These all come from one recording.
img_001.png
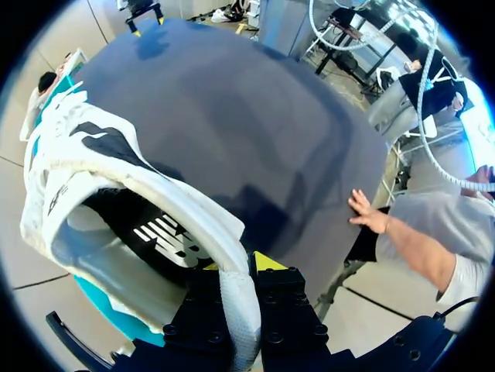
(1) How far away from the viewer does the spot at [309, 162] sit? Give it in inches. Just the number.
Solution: 16.2
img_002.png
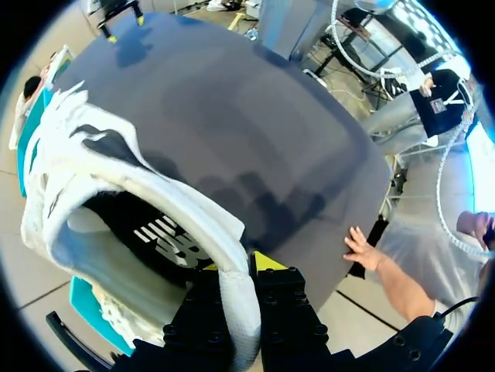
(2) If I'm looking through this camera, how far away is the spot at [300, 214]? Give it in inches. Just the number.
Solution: 14.9
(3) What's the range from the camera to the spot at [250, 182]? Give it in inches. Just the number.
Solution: 14.3
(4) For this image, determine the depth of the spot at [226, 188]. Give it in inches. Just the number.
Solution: 14.0
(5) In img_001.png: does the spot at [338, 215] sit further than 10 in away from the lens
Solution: yes
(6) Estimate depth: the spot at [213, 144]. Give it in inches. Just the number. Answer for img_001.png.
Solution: 15.2
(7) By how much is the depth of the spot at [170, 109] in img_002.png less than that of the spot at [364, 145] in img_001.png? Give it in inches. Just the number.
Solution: 4.1
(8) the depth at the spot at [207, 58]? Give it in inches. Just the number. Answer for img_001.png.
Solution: 16.9
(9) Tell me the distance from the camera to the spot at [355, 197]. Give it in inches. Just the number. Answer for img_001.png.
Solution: 15.9
